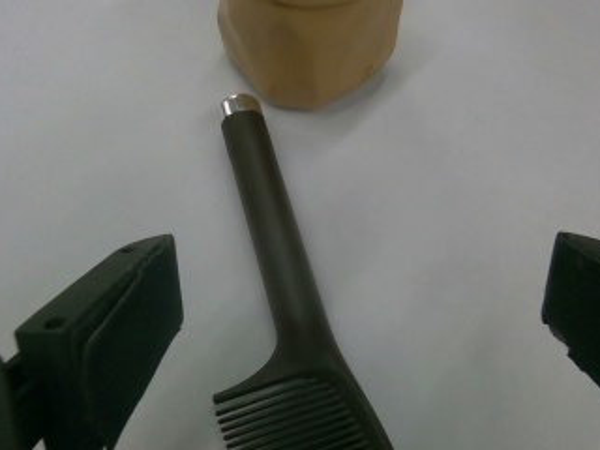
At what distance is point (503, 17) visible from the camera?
249 mm

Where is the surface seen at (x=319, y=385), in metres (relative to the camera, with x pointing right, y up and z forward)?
(0.007, -0.055, 0.138)

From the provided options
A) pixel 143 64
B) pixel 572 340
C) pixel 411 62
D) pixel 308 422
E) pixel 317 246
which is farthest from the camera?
pixel 411 62

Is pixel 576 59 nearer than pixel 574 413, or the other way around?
pixel 574 413

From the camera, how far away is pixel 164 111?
0.622 feet

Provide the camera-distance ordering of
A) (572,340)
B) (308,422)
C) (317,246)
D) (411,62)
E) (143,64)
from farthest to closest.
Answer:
1. (411,62)
2. (143,64)
3. (317,246)
4. (308,422)
5. (572,340)

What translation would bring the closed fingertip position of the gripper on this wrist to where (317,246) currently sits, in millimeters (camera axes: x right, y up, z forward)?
(-8, -1, 58)

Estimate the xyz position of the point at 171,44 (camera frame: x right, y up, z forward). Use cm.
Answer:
(-6.4, 9.1, 20.7)

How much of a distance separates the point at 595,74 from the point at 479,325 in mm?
186

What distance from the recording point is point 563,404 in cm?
15.4

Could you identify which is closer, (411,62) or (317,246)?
(317,246)

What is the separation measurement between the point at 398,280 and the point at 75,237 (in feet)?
0.422

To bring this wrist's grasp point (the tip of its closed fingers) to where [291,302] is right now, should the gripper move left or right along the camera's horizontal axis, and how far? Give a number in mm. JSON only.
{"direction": "left", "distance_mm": 18}

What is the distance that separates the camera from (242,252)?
0.166 m

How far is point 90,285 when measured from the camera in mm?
74

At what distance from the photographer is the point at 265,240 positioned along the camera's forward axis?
0.504 feet

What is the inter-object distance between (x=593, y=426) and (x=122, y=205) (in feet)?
0.676

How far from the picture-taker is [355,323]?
0.520 ft

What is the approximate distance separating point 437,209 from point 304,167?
2.52 inches

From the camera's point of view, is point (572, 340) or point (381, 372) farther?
point (381, 372)

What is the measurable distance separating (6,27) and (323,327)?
8.05 inches

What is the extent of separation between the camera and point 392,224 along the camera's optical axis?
17.8 centimetres

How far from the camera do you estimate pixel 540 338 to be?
0.164 meters

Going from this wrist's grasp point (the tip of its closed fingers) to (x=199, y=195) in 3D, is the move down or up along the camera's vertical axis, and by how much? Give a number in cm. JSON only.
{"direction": "up", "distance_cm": 2.0}

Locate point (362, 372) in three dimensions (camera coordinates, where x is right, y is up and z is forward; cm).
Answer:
(2.4, -5.5, 15.1)

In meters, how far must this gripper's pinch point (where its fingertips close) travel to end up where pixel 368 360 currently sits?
0.061

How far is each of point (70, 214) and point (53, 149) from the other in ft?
0.107
